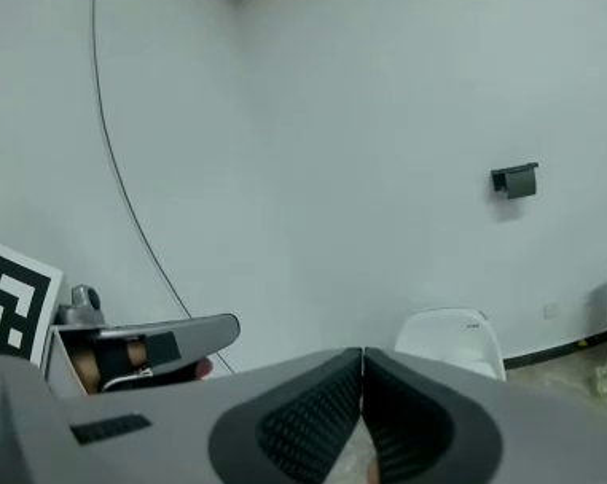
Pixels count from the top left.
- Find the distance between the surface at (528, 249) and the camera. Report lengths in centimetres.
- Approx. 79 centimeters
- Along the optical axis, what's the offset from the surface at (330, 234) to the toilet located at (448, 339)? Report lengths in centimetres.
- Approx. -42 centimeters
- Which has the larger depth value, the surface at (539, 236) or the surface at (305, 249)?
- The surface at (305, 249)
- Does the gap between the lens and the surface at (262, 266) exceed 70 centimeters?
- Yep
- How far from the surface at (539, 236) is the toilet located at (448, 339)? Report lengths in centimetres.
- Approx. 64 centimeters
